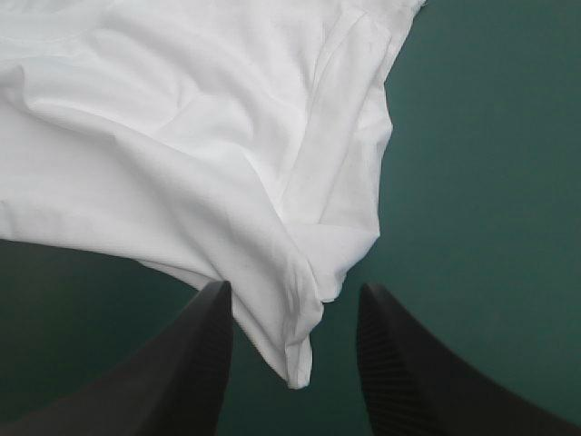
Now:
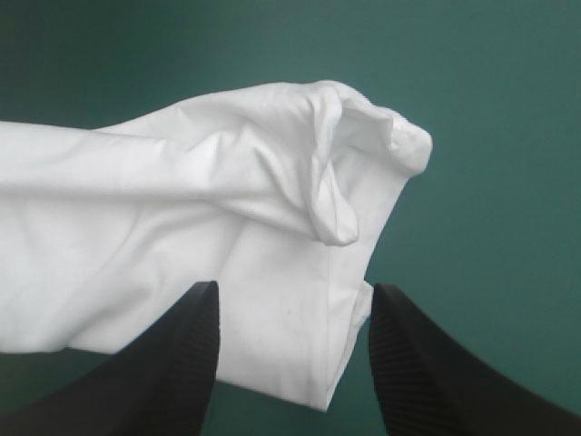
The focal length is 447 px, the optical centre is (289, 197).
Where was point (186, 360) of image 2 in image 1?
on the gripper
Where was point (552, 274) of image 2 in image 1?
[559, 14]
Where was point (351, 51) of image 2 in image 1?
out of view
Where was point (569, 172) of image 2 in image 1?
out of view
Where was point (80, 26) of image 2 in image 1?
out of view
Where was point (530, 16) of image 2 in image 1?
out of view
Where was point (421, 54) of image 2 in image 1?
out of view
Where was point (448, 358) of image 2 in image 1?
on the gripper
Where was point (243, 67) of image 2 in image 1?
out of view
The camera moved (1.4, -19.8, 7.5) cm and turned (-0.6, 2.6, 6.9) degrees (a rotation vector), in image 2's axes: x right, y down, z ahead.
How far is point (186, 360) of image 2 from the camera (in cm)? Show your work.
In image 1: it moves with the camera, so can't triangulate
Depth by eye ≈ 9.0 cm
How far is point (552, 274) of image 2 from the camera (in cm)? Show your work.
In image 1: (559, 14)
Lens distortion: small
With the camera's turn undone = (559, 14) rotated by (0.6, -2.6, -6.9) degrees = (510, -16)
Shift in y = -16 - 274 = -290 px
Pixels from centre = -16 - 197 = -213 px
Depth = (focal length · move down - pixels from centre · move ahead) / shift = (447 · (-19.8) - (-213) · 7.5) / (-290) = (-8850.6 - (-1597.5)) / (-290) = -7253.1 / (-290) = 25.0 cm
